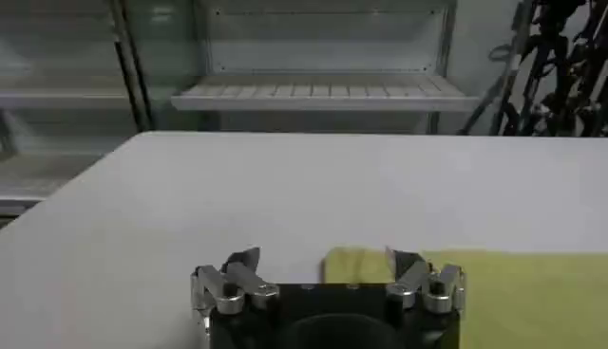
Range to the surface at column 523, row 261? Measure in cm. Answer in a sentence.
The surface at column 523, row 261 lies at roughly 25.7 centimetres from the camera.

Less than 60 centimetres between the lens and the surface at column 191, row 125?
No

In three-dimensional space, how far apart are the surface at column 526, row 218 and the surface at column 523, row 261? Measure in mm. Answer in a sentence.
The segment joining the surface at column 526, row 218 and the surface at column 523, row 261 has a length of 71 millimetres.

